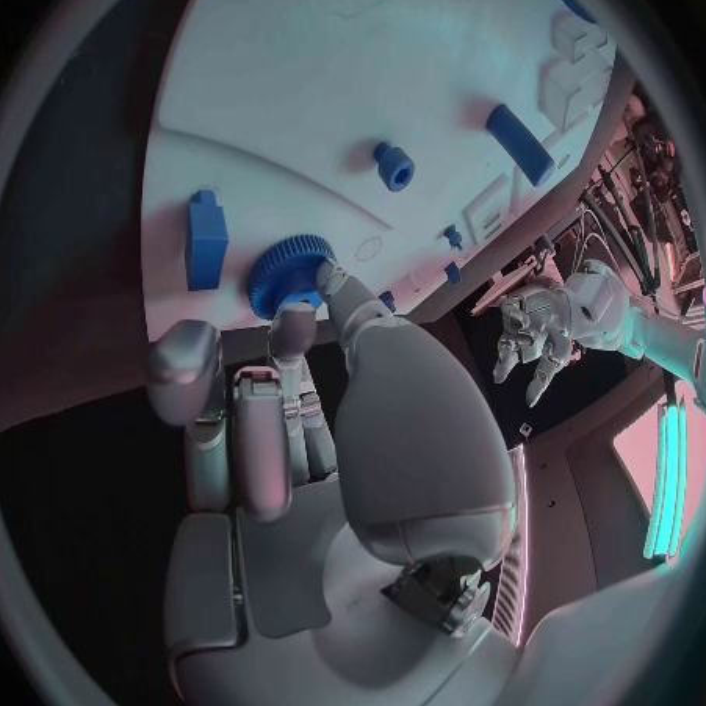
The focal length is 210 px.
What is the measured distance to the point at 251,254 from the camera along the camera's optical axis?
3.89 inches

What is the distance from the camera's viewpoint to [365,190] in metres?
0.087

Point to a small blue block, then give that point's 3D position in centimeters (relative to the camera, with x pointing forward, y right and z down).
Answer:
(207, 240), at (5.2, -4.5, -2.8)

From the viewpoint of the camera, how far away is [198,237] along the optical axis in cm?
5.0

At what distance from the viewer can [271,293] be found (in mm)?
117

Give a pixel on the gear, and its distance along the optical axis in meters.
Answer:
(290, 270), 0.111 meters

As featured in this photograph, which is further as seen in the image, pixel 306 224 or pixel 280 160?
pixel 306 224

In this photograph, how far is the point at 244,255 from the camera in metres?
0.097

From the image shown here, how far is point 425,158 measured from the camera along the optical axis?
0.277ft

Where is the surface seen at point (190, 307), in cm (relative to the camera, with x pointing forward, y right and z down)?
(10.1, -9.5, -2.2)

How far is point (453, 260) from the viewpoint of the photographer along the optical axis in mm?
272

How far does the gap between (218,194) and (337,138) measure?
0.048 metres

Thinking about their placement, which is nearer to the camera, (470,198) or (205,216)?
(205,216)

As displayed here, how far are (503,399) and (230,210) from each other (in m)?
3.052

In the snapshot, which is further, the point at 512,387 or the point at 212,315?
the point at 512,387

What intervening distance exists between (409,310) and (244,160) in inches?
13.77

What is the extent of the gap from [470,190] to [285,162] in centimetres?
15.9

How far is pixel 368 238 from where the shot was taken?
0.466ft

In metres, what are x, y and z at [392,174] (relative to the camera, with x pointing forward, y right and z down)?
(0.067, 0.015, -0.052)
